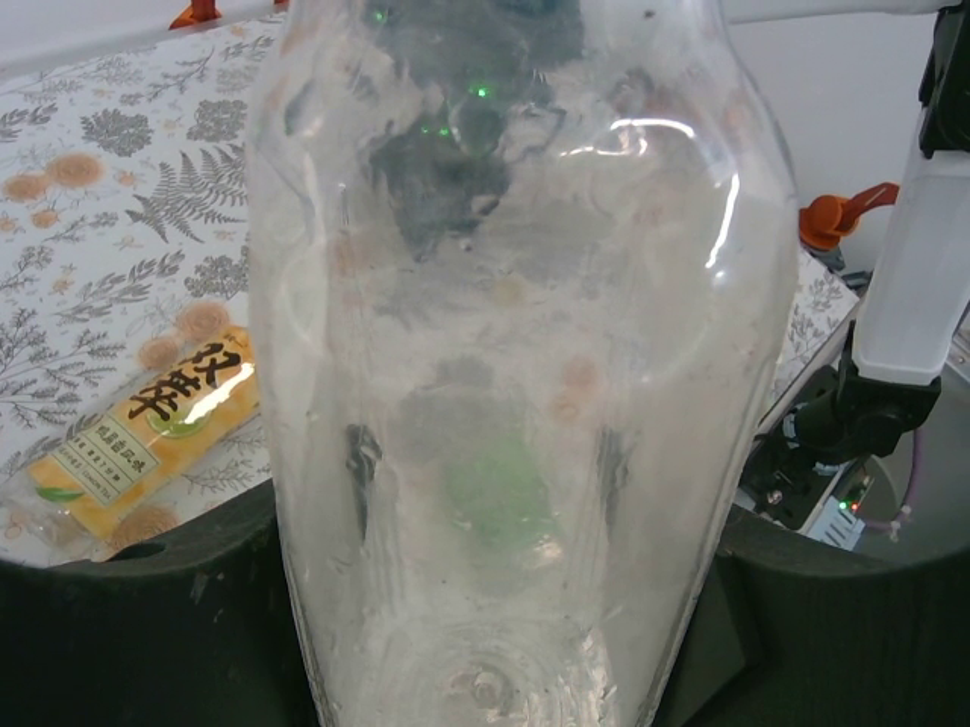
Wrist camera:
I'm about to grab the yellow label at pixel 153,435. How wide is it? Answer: 5.8 cm.
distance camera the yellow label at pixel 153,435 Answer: 37.2 cm.
